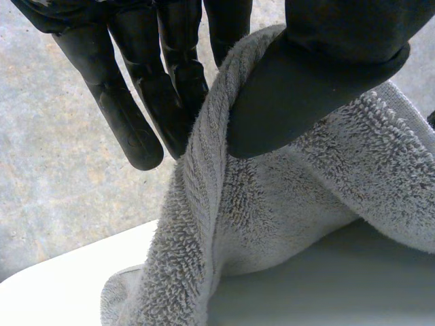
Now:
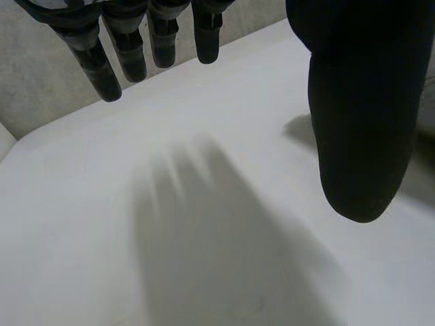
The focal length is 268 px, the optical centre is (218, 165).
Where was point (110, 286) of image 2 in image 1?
out of view
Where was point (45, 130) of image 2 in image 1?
[31, 273]
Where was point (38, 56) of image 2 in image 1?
[46, 204]
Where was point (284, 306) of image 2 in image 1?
out of view
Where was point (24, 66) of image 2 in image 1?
[32, 212]
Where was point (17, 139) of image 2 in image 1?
[0, 279]
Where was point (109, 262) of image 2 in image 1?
out of view
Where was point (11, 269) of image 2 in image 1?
out of view
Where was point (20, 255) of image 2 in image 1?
out of view
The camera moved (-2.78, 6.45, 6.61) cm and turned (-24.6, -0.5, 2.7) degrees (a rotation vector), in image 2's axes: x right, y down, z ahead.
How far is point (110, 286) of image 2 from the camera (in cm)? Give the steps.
Match in image 1: out of view, so can't triangulate
Depth by eye ~ 18.6 cm
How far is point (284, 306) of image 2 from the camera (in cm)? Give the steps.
Match in image 1: out of view, so can't triangulate
Depth by eye ~ 14.3 cm
